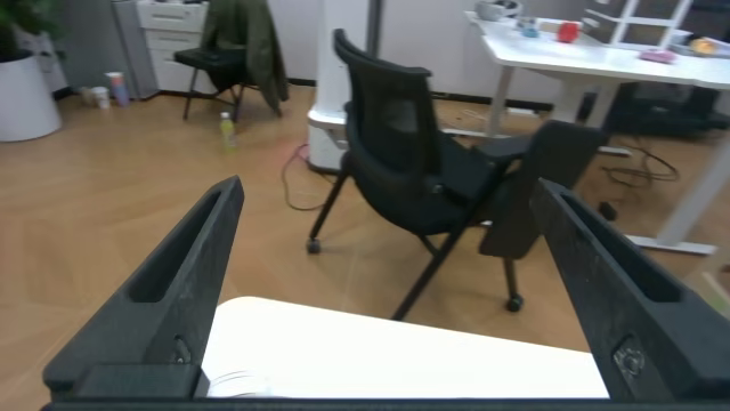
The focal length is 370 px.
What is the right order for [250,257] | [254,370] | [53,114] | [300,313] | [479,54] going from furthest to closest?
1. [479,54]
2. [53,114]
3. [250,257]
4. [300,313]
5. [254,370]

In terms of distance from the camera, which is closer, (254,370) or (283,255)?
(254,370)

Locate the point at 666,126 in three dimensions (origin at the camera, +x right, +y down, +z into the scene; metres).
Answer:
(2.144, -0.542, 2.538)

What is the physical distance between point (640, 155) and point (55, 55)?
372.9 cm

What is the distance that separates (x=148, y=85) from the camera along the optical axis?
2592mm

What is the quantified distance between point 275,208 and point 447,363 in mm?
1424

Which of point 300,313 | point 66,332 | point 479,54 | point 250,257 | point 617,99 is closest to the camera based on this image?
point 300,313

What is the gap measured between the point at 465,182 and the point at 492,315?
1.656 feet

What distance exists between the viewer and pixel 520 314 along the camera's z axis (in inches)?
48.61

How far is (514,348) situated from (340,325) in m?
0.15

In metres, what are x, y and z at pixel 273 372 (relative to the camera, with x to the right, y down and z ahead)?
(-0.065, 0.127, 0.276)

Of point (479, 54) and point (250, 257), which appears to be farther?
point (479, 54)

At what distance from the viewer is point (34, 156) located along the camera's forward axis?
1.88 meters

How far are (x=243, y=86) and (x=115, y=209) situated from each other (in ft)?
3.78

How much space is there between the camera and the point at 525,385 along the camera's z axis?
0.905ft

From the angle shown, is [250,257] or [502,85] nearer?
[250,257]

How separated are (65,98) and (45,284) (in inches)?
75.33

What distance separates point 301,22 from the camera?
2.81m

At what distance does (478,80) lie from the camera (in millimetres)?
2898

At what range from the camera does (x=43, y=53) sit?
7.381 feet

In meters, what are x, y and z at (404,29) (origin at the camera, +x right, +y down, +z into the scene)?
(0.340, -1.304, 2.738)

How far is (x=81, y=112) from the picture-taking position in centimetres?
236.4

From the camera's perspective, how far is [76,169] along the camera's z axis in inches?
71.45
